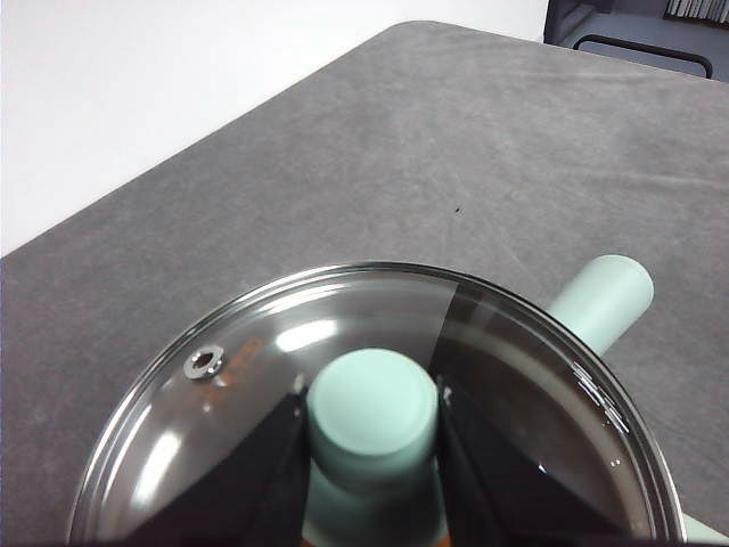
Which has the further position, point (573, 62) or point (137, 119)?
point (573, 62)

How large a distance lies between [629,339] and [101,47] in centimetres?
47.0

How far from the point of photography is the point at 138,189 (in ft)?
1.60

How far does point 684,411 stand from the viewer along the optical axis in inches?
12.25

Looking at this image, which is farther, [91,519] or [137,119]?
[137,119]

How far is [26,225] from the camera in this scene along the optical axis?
1.447ft

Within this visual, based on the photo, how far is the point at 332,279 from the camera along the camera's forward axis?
20.6 cm

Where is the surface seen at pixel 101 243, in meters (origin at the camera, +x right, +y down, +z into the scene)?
(-0.228, -0.026, 0.437)

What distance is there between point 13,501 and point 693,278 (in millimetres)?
465

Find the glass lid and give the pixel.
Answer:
(262,388)

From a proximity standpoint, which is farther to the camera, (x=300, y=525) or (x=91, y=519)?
(x=91, y=519)

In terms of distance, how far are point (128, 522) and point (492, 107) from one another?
0.54 metres

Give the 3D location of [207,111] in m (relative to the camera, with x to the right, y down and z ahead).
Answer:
(-0.173, -0.171, 0.545)

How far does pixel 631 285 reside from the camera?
22.4 centimetres

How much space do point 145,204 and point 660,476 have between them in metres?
0.45

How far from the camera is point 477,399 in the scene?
0.618ft

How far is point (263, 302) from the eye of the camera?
0.20 m

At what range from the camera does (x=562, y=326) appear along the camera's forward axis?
0.597 feet
